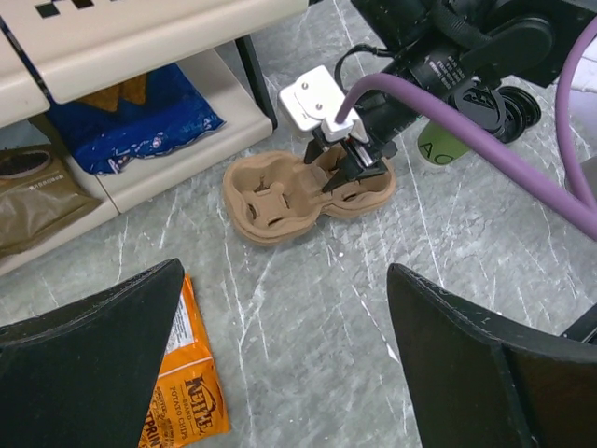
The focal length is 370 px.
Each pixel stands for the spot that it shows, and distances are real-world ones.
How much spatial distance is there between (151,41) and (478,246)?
1.644 ft

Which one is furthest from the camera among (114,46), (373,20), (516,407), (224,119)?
(224,119)

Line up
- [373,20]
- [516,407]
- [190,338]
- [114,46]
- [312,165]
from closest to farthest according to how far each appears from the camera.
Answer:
1. [516,407]
2. [114,46]
3. [373,20]
4. [190,338]
5. [312,165]

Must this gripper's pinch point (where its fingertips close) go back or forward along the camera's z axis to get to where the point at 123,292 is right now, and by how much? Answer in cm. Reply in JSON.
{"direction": "back", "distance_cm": 4.5}

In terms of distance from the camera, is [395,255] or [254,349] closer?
[254,349]

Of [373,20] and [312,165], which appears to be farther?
[312,165]

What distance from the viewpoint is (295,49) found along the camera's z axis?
1.975 ft

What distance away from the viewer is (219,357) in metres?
0.41

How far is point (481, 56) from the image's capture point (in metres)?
0.26

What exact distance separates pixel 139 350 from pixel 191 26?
0.853 ft

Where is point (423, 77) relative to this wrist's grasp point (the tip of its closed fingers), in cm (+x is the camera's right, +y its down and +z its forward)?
(10.8, -13.7, 14.2)

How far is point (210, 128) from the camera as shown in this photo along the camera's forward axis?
0.45 meters

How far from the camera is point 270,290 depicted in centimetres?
45.4

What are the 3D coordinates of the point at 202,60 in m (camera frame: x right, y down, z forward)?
(-0.135, -0.237, 0.518)

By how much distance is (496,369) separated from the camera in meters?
0.07

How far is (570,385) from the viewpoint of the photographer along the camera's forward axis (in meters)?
0.05

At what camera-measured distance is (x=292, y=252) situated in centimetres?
47.7

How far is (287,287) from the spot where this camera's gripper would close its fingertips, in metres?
0.32

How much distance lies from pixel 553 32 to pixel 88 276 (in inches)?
18.83

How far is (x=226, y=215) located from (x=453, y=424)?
41.6 centimetres

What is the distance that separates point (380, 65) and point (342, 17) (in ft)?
0.39

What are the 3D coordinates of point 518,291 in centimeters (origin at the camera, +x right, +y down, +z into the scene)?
(32.7, 9.7, 53.5)

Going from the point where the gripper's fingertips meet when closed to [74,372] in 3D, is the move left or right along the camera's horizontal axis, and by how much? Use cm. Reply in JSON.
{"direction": "left", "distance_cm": 4.2}

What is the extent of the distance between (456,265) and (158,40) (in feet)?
1.52

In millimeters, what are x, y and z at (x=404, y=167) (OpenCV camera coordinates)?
(167, -91, 567)

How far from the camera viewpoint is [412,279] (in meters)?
0.12

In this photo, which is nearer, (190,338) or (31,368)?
(31,368)
